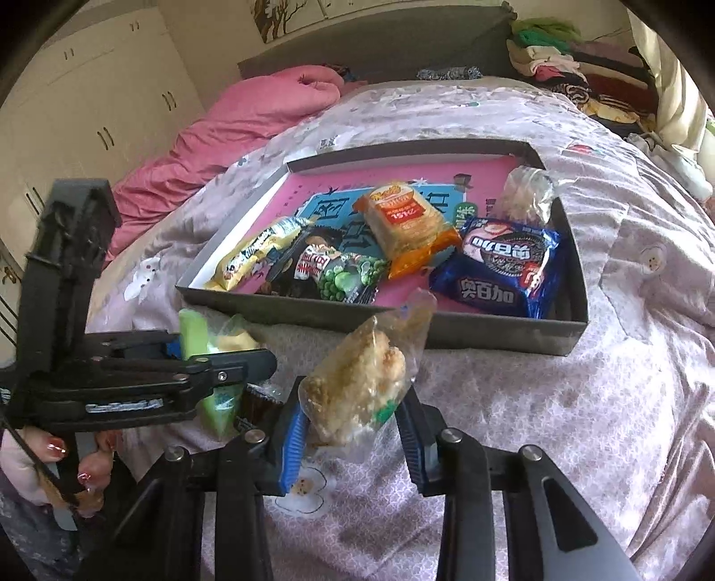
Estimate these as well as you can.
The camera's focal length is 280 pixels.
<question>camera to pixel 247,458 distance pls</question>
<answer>roughly 6.7 cm</answer>
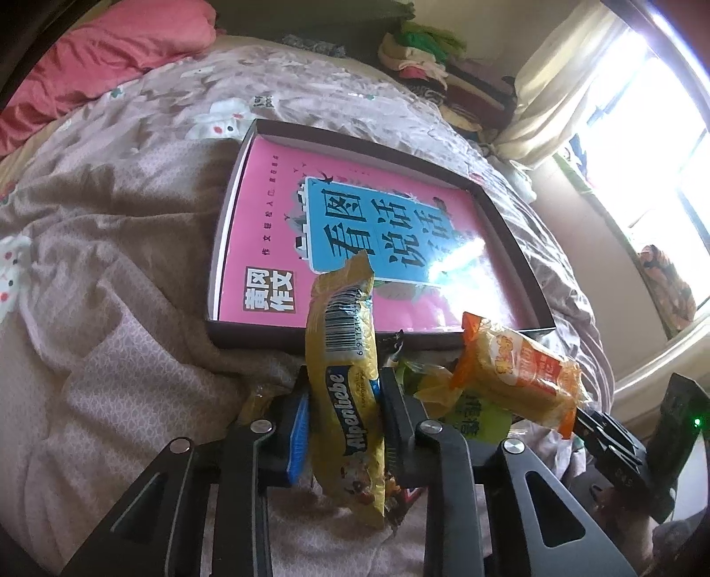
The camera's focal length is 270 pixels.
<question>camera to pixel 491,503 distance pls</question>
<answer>roughly 5.4 cm</answer>
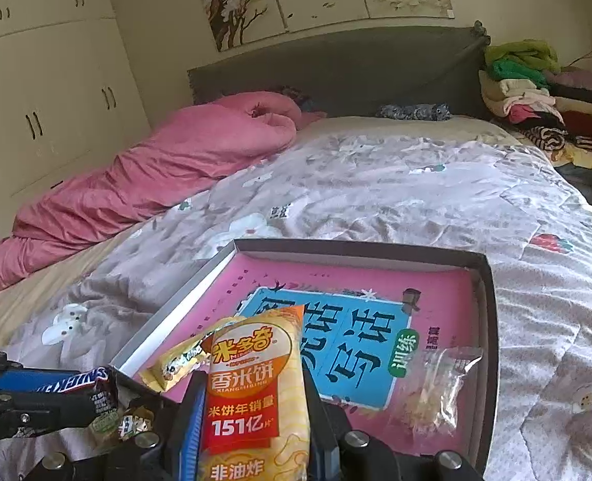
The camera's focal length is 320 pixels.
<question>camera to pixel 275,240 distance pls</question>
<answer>roughly 38.2 cm</answer>
